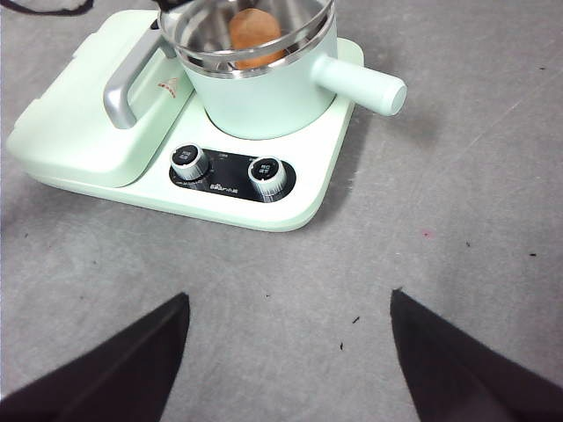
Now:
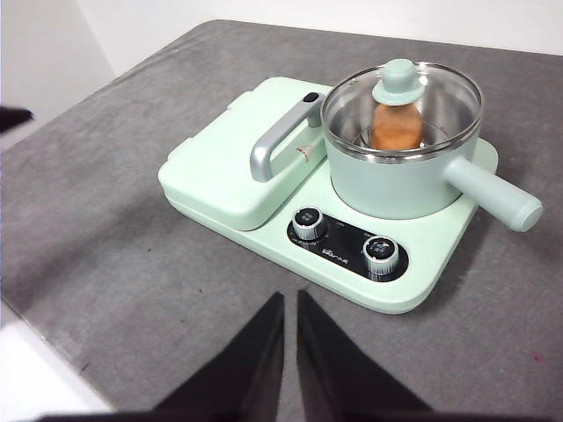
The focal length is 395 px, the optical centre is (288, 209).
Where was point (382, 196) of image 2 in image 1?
[256, 115]
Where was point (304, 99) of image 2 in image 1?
[152, 27]
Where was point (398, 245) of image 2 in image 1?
[281, 162]
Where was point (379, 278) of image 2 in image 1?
[271, 198]
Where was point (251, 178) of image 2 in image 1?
[113, 128]
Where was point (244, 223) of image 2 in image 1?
[118, 179]
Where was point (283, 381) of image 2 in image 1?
[202, 324]
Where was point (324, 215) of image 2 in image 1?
[203, 150]
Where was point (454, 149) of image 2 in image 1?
[314, 46]
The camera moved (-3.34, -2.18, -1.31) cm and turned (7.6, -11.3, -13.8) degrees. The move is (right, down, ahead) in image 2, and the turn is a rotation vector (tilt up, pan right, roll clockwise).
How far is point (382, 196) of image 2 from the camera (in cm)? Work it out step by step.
In image 1: (256, 115)
Lens distortion: small
With the camera's turn undone = (256, 115) rotated by (-7.6, 11.3, 13.8) degrees = (350, 173)
Parallax in x = 350 - 382 = -32 px
Pixels from centre = 350 - 288 = 62 px
Depth = (focal length * move right - pixels from centre * move ahead) / parallax = (395 * (-3.34) - 62 * (-1.31)) / (-32) = (-1319.3 - (-81.22)) / (-32) = -1238.08 / (-32) = 38.7 cm
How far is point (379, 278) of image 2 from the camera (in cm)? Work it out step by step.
In image 1: (271, 198)
Lens distortion: small
With the camera's turn undone = (271, 198) rotated by (-7.6, 11.3, 13.8) degrees = (346, 256)
Parallax in x = 346 - 379 = -33 px
Pixels from centre = 346 - 288 = 58 px
Depth = (focal length * move right - pixels from centre * move ahead) / parallax = (395 * (-3.34) - 58 * (-1.31)) / (-33) = (-1319.3 - (-75.98)) / (-33) = -1243.32 / (-33) = 37.7 cm
